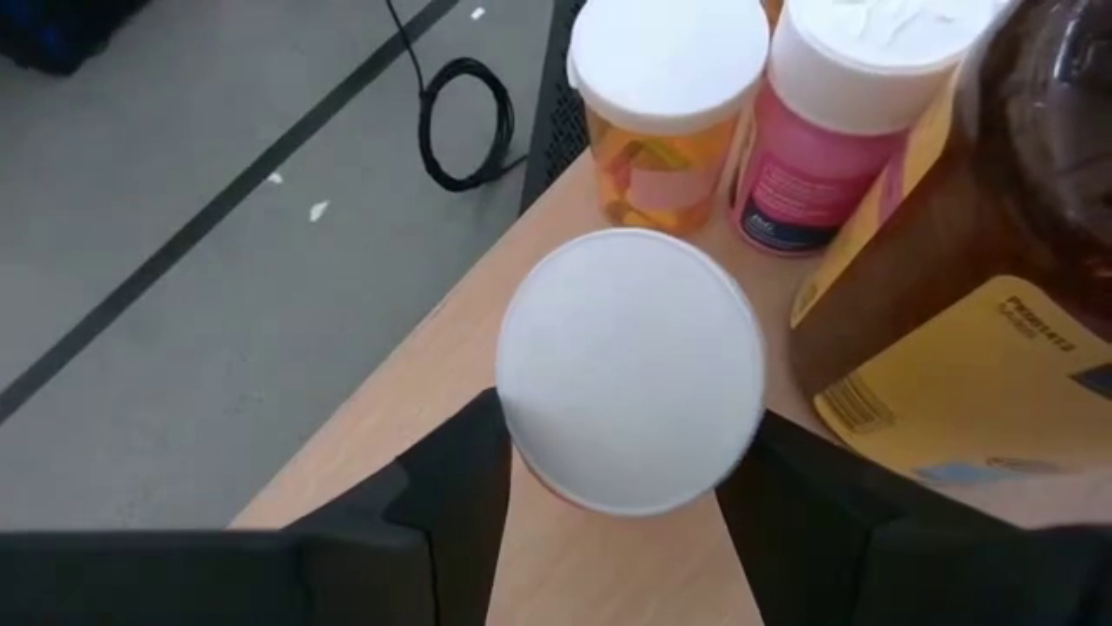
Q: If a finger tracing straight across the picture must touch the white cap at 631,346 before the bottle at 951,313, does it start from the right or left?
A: Left
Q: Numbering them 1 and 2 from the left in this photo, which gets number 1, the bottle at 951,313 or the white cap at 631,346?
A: The white cap
